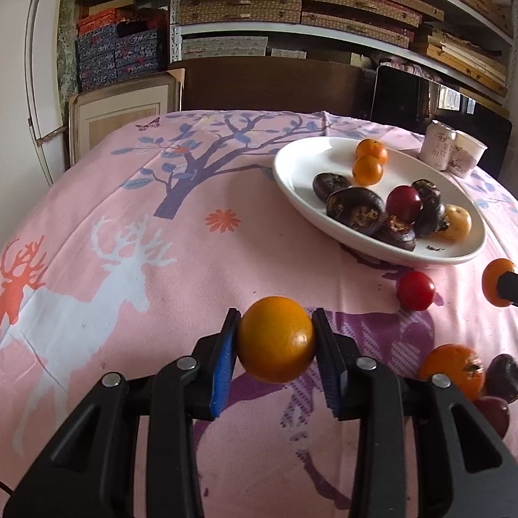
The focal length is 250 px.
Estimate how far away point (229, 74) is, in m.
0.90
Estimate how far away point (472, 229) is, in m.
0.22
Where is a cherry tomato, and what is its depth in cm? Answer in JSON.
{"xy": [417, 290], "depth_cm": 16.0}
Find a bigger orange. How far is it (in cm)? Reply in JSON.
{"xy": [275, 342], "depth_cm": 9.5}
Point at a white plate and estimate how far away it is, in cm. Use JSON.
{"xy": [300, 160], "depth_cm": 29.4}
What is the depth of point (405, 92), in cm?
86.2
